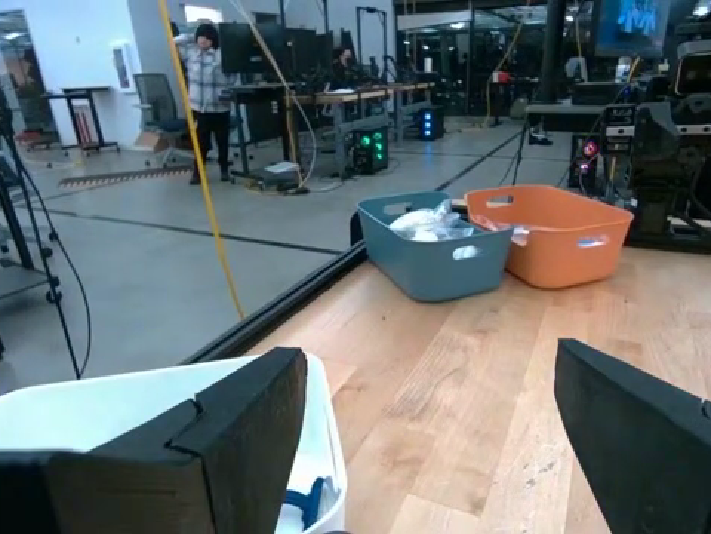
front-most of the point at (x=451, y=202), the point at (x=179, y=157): point at (x=451, y=202)
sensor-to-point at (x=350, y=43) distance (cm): 489
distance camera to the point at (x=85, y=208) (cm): 439
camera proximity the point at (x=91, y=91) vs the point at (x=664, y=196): point at (x=664, y=196)
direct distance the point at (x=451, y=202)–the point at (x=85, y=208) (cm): 450
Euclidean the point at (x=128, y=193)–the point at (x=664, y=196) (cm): 502
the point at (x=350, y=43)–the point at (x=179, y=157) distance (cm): 222
